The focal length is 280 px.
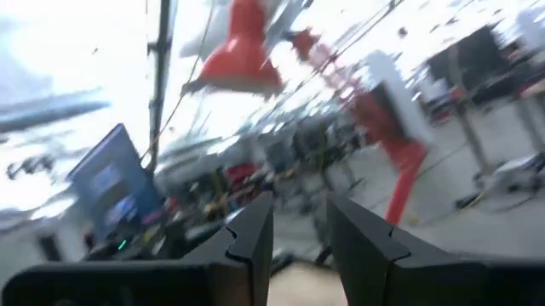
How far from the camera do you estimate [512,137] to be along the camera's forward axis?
316.4 cm

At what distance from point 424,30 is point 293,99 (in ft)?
7.525

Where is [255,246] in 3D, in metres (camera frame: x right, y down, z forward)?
(-0.004, 0.022, 0.065)

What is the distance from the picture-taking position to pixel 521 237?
1901 mm

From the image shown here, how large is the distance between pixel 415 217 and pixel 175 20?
3.895 metres

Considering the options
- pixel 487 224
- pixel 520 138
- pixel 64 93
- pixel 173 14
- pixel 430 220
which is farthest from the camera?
pixel 64 93

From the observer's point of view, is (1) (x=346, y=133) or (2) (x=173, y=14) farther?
(1) (x=346, y=133)

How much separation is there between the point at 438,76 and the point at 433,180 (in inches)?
60.23

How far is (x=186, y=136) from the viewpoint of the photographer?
4900 mm

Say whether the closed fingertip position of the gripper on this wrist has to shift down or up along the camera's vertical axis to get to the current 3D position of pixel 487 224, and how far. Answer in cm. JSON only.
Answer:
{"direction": "down", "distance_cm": 55.8}

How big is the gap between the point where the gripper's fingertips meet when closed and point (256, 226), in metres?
0.037

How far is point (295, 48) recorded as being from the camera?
39.8 cm

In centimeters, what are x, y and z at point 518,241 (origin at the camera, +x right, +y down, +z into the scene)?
(167.8, 60.1, 187.7)

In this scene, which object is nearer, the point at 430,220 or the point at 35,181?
the point at 430,220

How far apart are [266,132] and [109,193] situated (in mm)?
4020

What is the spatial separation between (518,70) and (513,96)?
0.224 m

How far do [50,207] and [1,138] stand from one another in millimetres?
1303

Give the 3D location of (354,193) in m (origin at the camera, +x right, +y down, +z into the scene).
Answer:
(1.405, 0.677, 4.778)

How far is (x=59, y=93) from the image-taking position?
13.422 ft

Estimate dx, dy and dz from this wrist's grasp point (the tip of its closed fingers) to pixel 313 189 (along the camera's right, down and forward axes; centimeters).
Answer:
(74.8, 65.2, 508.7)

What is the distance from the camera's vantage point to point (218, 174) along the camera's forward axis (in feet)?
16.422

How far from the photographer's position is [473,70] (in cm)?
263.6

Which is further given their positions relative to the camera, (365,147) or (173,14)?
(365,147)

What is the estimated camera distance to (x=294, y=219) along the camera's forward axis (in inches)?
189.60

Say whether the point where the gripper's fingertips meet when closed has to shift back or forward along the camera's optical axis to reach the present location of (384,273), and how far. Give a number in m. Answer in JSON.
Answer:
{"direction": "back", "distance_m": 0.047}

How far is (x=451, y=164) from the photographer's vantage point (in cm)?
395.4

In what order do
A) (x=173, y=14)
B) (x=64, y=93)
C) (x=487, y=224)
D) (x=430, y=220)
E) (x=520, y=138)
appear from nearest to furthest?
1. (x=487, y=224)
2. (x=430, y=220)
3. (x=520, y=138)
4. (x=173, y=14)
5. (x=64, y=93)
